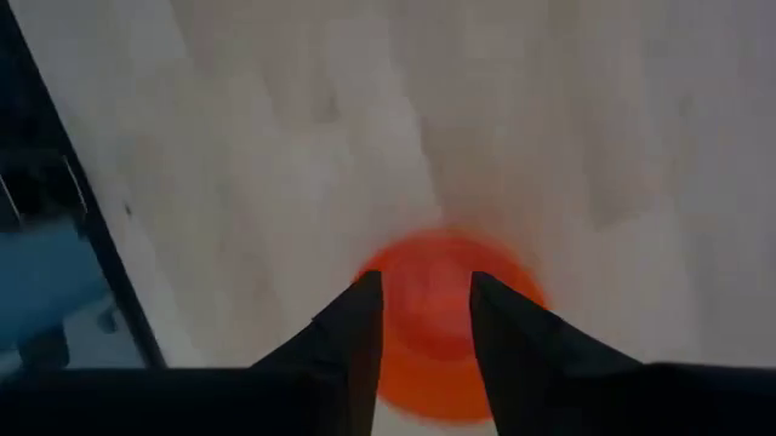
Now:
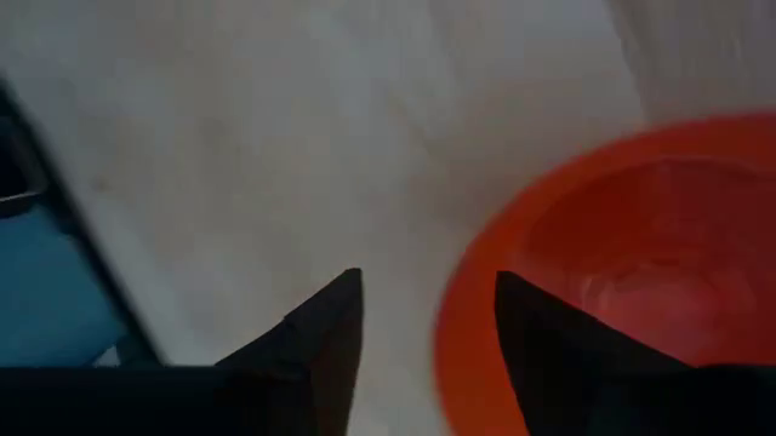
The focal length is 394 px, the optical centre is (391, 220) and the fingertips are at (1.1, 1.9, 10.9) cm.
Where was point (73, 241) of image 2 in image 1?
[97, 247]
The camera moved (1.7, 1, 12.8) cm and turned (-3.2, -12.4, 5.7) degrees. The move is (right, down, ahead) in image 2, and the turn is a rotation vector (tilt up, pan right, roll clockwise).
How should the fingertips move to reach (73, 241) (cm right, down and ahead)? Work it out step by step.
In image 1: (97, 247)
Lens distortion: small
Corrected for the turn = (97, 247) rotated by (3.2, 12.4, -5.7) degrees = (216, 245)
Parallax in x = 216 - 73 = 143 px
Pixels from centre = 216 - 391 = -175 px
Depth = (focal length * move right - pixels from centre * move ahead) / parallax = (394 * 1.7 - (-175) * 12.8) / 143 = (669.8 - (-2240)) / 143 = 2909.8 / 143 = 20.3 cm
Right of the camera: about -16.6 cm
Down from the camera: about 1.1 cm
Offset = (right, down, depth) - fingertips = (-16.6, 1.1, 20.3) - (1.1, 1.9, 10.9) = (-17.7, -0.8, 9.4) cm
Between the fingers? no
